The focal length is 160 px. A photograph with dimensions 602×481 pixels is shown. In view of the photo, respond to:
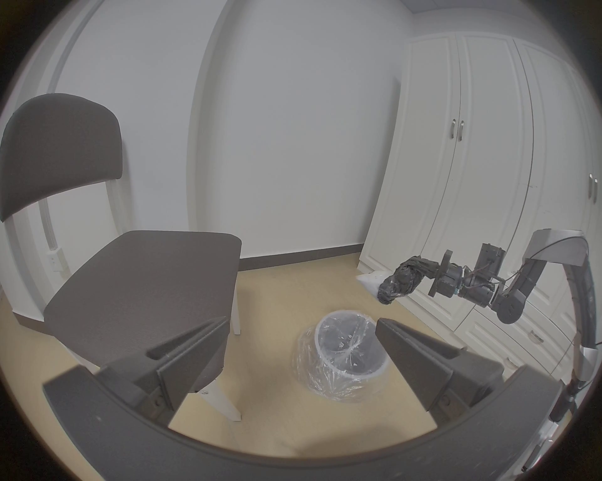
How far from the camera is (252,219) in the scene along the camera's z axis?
86.6cm

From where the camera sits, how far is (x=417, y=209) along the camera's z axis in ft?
2.562

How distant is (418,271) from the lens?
0.349 meters

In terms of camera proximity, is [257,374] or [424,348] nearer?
[424,348]

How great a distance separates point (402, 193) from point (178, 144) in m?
1.083

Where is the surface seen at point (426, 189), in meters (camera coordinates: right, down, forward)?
(0.679, -0.283, 0.723)

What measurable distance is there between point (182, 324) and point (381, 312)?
0.962 metres

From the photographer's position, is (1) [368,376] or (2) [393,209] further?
(2) [393,209]

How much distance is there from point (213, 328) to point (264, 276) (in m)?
0.931

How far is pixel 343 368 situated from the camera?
41.4 cm

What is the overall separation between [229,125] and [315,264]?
1.017m

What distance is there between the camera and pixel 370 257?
1.104 m

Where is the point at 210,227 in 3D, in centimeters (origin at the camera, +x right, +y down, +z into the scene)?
(-47.4, -7.0, 77.0)

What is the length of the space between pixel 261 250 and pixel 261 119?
0.724 meters

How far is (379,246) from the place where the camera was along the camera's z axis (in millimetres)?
1036

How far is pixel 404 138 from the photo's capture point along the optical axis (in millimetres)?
774

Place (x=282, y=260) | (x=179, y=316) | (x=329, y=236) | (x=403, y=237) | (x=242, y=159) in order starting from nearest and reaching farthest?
(x=179, y=316) < (x=242, y=159) < (x=403, y=237) < (x=282, y=260) < (x=329, y=236)

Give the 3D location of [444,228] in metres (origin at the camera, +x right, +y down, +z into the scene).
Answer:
(0.730, -0.067, 0.662)

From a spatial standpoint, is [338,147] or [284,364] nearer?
[284,364]

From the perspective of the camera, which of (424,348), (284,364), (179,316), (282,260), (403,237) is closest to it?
(424,348)

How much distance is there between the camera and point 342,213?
1.179m

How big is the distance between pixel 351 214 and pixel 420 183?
56.6 cm

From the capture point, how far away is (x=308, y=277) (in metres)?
1.038
